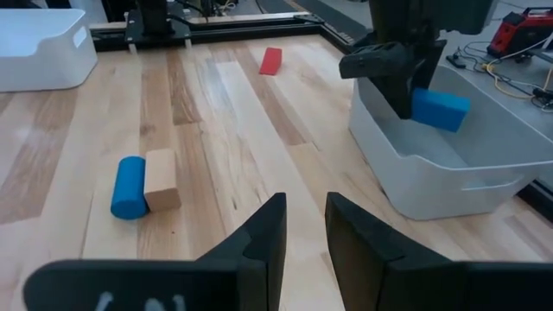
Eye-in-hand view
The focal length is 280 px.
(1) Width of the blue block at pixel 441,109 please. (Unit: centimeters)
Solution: about 3.9 cm
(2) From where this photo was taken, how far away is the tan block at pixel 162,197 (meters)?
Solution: about 0.267 m
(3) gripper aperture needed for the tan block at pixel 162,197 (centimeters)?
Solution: about 3.0 cm
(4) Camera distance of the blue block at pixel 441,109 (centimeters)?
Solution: about 30.6 cm
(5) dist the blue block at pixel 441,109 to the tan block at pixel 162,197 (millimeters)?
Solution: about 306 mm
